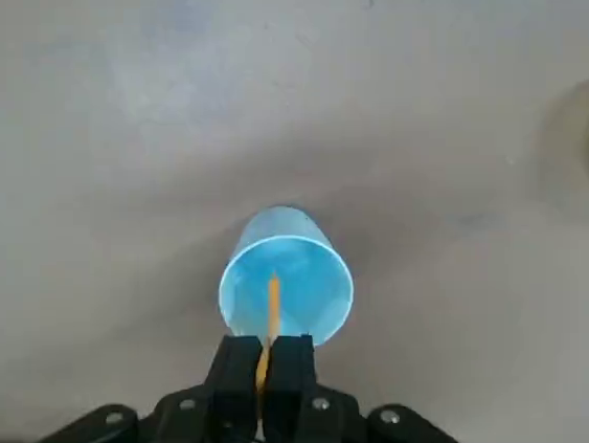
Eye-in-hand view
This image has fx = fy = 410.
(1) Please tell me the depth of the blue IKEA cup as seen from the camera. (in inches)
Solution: 11.5
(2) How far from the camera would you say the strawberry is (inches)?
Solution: Not in view.
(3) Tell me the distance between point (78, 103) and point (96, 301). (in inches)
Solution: 5.6
